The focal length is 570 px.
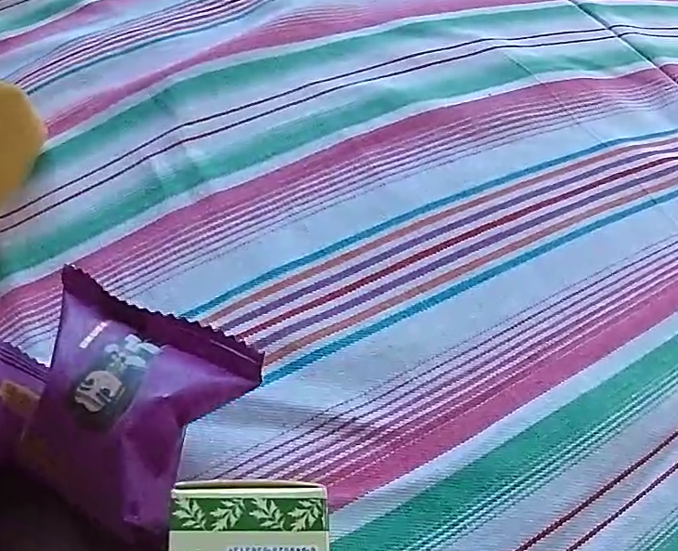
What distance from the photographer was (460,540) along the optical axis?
12.6 centimetres

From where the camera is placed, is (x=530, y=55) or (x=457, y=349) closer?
(x=457, y=349)

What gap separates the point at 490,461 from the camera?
13.9 cm

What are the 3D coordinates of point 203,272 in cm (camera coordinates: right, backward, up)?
(-4.1, -17.2, 0.1)

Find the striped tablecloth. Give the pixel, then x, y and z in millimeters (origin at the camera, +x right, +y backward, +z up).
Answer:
(528, 253), at (62, -182, 10)

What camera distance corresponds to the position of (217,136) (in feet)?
0.681

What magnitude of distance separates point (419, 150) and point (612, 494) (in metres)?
0.132

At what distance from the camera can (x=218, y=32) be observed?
251mm

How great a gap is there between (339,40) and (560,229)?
0.426ft

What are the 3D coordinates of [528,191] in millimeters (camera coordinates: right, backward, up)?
(68, -199, 33)

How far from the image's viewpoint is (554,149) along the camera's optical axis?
0.215 m

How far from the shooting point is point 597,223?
19.3cm

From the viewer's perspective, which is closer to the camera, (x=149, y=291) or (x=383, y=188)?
(x=149, y=291)

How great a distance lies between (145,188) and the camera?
0.632ft

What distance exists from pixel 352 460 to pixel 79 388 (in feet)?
0.227

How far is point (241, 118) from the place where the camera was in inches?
8.42

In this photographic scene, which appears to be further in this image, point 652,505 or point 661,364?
point 661,364

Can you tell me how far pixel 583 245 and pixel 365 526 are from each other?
12.2 cm
